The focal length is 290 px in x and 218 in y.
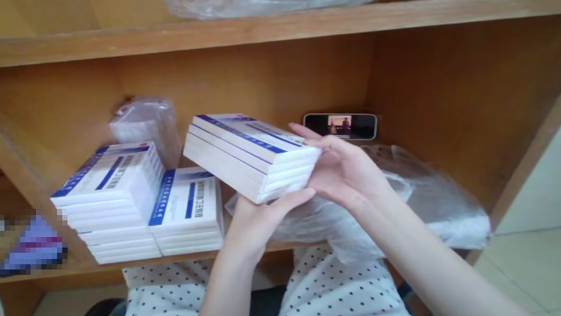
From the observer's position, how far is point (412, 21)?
0.224 metres

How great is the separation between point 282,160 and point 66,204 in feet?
0.746

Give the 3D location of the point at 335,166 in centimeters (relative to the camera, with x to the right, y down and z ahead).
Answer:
(6.1, 1.2, 34.2)

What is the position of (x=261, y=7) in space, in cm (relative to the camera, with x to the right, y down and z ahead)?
(-1.9, -20.8, 27.8)

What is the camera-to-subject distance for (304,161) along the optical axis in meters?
0.303

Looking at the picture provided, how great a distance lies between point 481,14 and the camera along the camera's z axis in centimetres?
23.3

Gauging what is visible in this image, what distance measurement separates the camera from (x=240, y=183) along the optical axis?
297 millimetres

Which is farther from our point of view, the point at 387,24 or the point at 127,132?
the point at 127,132

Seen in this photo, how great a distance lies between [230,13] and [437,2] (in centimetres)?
18.7

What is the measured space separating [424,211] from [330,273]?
20.4 cm

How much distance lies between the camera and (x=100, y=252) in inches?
13.25

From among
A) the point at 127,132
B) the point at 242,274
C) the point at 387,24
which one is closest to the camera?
the point at 387,24

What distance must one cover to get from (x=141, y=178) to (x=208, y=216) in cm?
10.0

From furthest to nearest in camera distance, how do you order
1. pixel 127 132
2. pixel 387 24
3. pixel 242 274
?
pixel 127 132
pixel 242 274
pixel 387 24

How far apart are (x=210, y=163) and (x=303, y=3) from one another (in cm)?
24.0

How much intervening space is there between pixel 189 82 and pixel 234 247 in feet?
1.477

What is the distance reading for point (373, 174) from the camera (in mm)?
295

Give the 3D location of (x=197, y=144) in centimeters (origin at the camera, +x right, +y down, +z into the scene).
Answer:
(-9.9, -2.1, 33.2)

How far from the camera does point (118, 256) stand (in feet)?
1.133

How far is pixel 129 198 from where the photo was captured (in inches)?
11.25

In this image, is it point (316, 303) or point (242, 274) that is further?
point (316, 303)

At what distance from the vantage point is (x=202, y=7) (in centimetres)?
26.1
